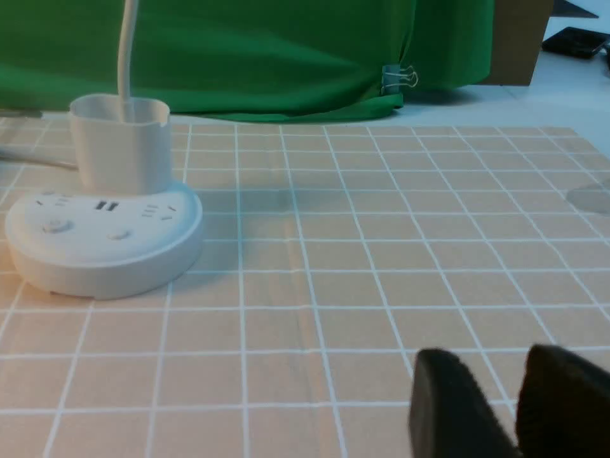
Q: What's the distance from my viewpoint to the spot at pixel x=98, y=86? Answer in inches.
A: The depth is 23.8 inches.
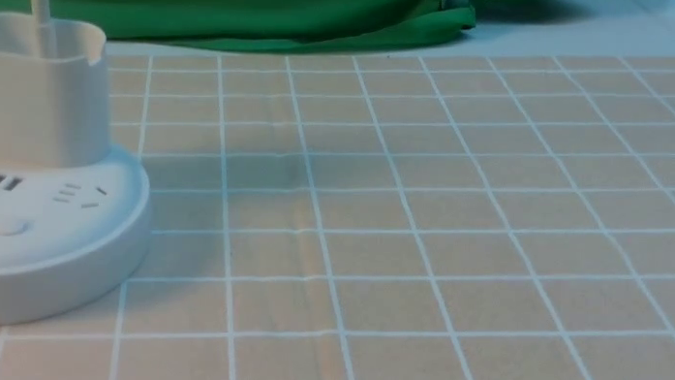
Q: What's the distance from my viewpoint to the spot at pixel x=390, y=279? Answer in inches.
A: The depth is 16.2 inches.
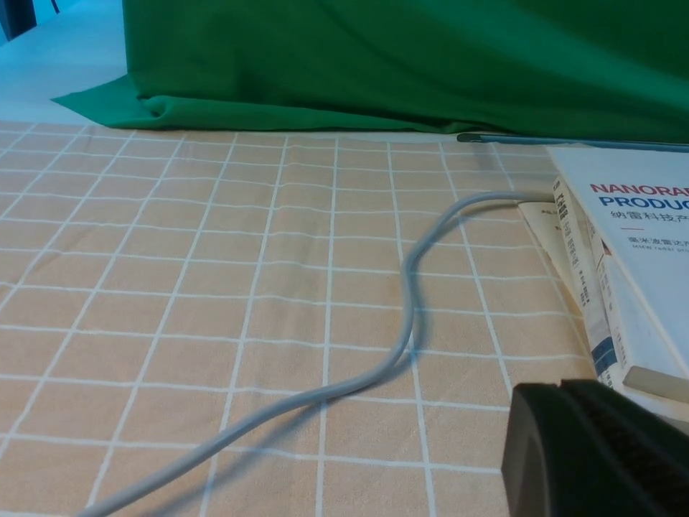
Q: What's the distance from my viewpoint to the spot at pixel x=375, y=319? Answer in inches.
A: The depth is 13.7 inches.
